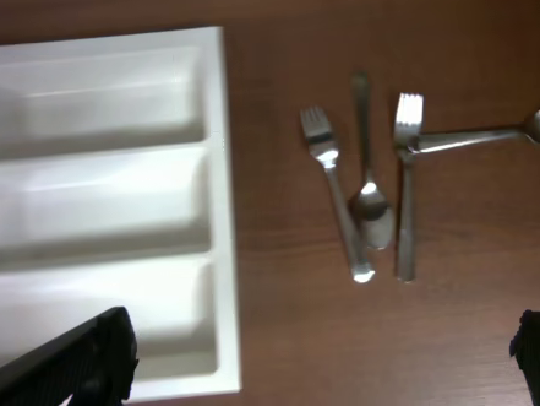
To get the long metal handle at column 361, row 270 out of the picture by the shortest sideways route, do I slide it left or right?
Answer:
right
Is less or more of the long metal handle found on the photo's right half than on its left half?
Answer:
more
